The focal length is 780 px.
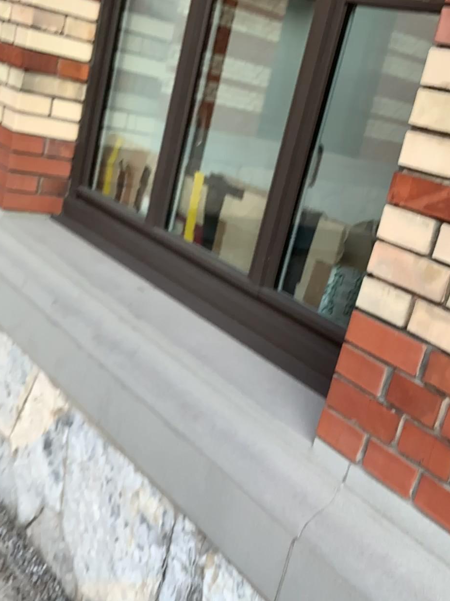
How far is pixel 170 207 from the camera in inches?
101

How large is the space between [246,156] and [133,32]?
625 mm

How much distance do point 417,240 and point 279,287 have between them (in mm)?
755

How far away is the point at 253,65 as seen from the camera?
2911 millimetres

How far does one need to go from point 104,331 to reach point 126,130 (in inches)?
46.7

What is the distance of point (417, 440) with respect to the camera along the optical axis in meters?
1.38

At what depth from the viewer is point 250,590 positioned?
159cm

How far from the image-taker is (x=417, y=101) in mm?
1388

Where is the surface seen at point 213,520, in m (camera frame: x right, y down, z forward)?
(-0.02, 0.47, 1.68)

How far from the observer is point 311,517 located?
149 centimetres

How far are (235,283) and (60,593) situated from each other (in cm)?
99

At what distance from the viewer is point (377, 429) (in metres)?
1.46

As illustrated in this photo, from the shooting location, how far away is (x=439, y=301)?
135cm

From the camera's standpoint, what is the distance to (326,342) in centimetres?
194

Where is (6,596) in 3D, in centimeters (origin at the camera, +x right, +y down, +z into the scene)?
(-60, 81, 216)

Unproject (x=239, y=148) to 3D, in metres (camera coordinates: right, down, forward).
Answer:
(0.05, -0.58, 2.94)

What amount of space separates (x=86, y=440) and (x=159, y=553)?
0.40m

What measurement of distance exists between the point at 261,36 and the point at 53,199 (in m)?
0.99
